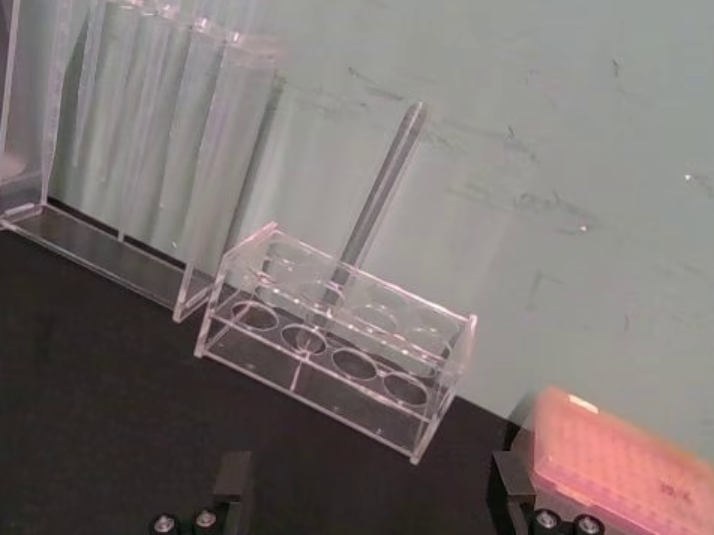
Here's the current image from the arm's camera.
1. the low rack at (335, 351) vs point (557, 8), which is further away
the low rack at (335, 351)
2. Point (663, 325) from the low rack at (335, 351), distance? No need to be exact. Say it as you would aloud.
eight inches
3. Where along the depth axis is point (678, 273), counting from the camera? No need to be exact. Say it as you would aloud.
fourteen inches
